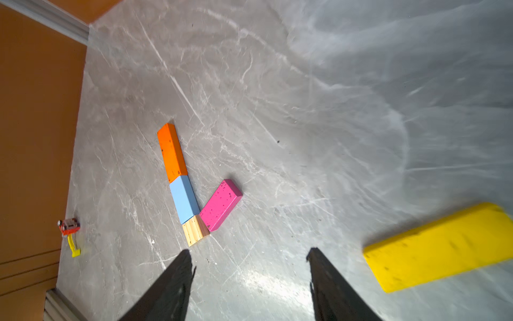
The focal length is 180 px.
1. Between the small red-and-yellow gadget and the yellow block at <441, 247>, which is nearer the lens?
The yellow block.
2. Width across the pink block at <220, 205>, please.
3.1 cm.
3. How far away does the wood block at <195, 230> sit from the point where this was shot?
24.4 cm.
